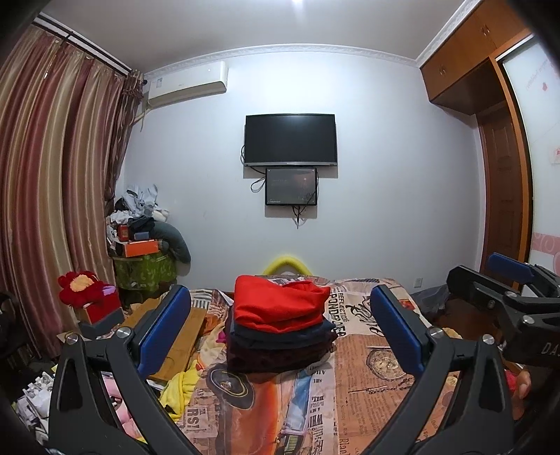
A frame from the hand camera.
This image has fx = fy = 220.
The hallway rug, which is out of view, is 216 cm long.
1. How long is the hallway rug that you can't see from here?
216 cm
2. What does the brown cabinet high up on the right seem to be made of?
Brown wood
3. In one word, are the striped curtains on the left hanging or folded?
Hanging
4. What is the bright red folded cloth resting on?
It is on top of a stack of dark folded cloths.
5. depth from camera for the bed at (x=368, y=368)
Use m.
0.43 meters
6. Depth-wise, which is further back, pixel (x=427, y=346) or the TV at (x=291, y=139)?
The TV at (x=291, y=139)
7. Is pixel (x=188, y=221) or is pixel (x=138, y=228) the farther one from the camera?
Pixel (x=188, y=221)
